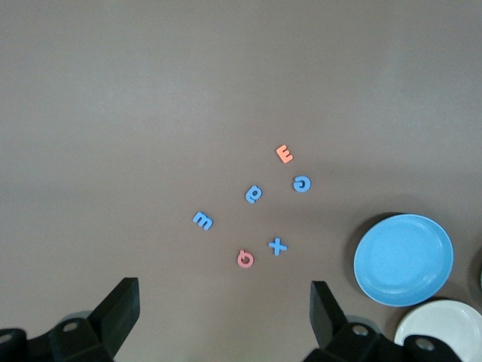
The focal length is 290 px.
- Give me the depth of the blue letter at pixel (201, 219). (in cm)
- approximately 59.8 cm
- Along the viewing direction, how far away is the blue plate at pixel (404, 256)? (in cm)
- approximately 60.1 cm
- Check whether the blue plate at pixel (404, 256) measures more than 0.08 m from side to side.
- yes
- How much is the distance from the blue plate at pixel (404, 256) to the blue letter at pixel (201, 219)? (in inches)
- approximately 16.8 in
